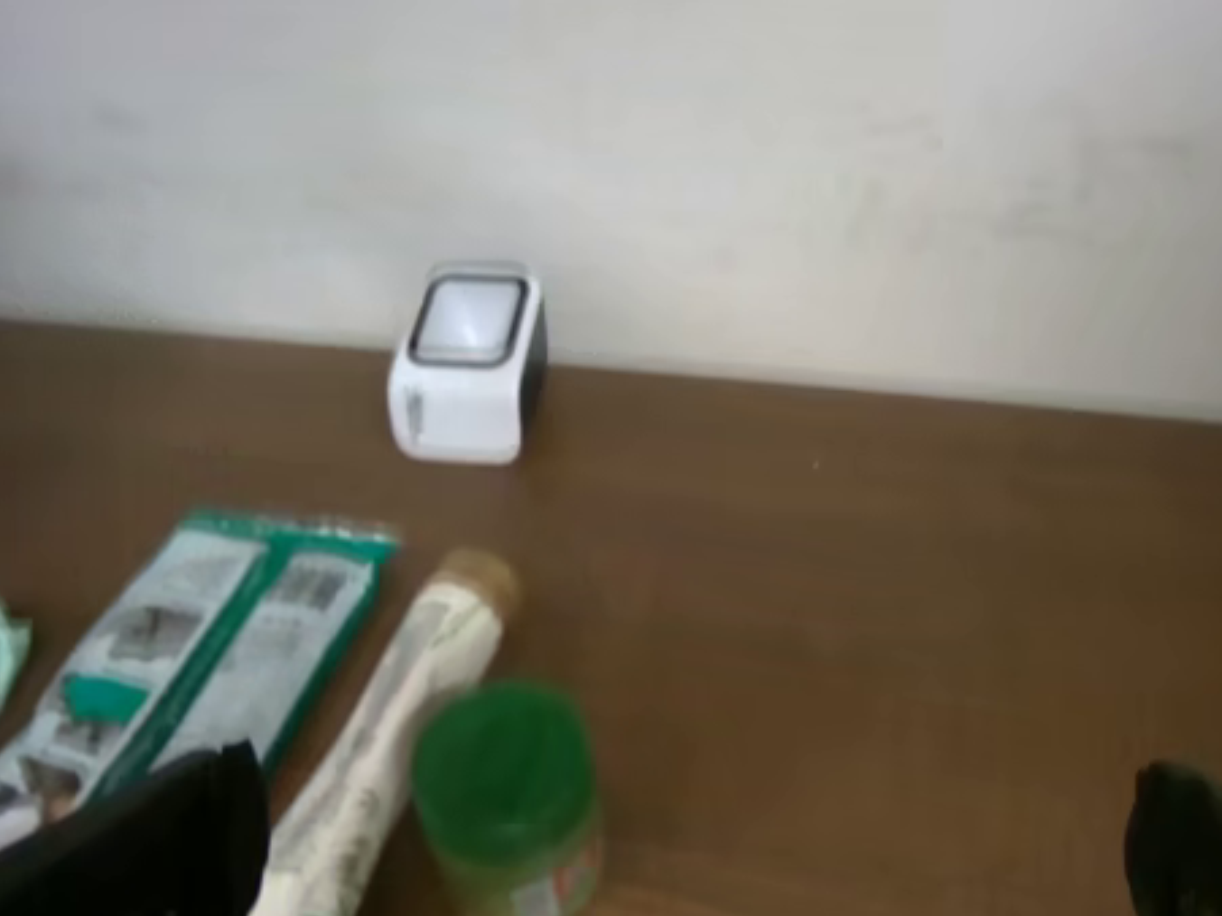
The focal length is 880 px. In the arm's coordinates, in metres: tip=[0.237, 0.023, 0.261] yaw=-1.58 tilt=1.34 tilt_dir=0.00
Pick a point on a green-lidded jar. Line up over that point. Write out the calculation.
Green-lidded jar: at (505, 795)
Spot straight below the gripper: below the picture
Error right in the picture ≈ -0.065 m
Error up in the picture ≈ 0.124 m
Picture right, in the arm's axes = (cos(yaw), sin(yaw)) = (cos(-1.58), sin(-1.58)) = (-0.009, -1.000)
Picture up, in the arm's axes = (-sin(yaw), cos(yaw)) = (1.000, -0.009)
Move = error right * picture right + error up * picture up = -0.065 * (-0.009, -1.000) + 0.124 * (1.000, -0.009) = (0.125, 0.064) m
Target = tip + move = (0.237, 0.023) + (0.125, 0.064) = (0.362, 0.087) m
Length of the move = sqrt(0.125^2 + 0.064^2) = 0.140 m
Already lined up (within 0.02 m)? 0.140 >= 0.02, so no
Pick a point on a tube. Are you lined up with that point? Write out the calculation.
Tube: at (337, 825)
Spot straight below the gripper: below the picture
Error right in the picture ≈ -0.139 m
Error up in the picture ≈ 0.136 m
Picture right, in the arm's axes = (cos(yaw), sin(yaw)) = (cos(-1.58), sin(-1.58)) = (-0.009, -1.000)
Picture up, in the arm's axes = (-sin(yaw), cos(yaw)) = (1.000, -0.009)
Move = error right * picture right + error up * picture up = -0.139 * (-0.009, -1.000) + 0.136 * (1.000, -0.009) = (0.137, 0.138) m
Target = tip + move = (0.237, 0.023) + (0.137, 0.138) = (0.374, 0.161) m
Length of the move = sqrt(0.137^2 + 0.138^2) = 0.194 m
Lined up (within 0.02 m)? 0.194 >= 0.02, so no
